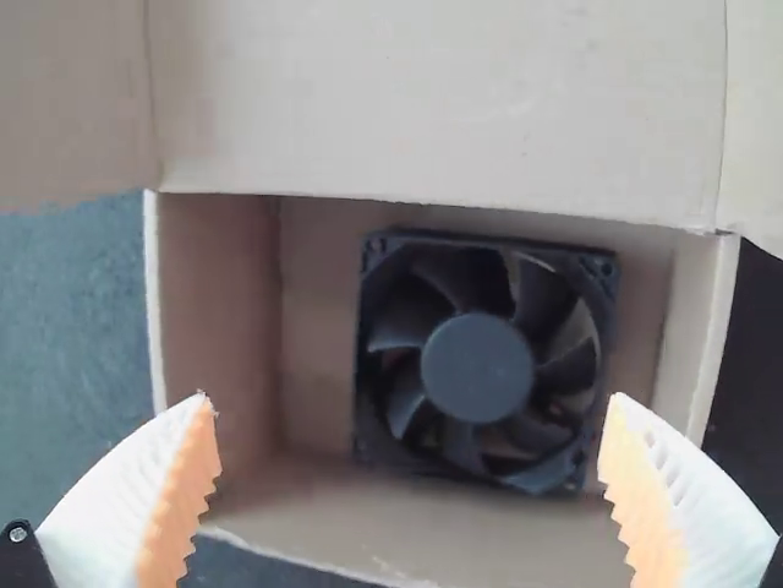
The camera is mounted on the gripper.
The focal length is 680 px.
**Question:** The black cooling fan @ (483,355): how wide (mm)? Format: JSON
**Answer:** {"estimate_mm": 91}

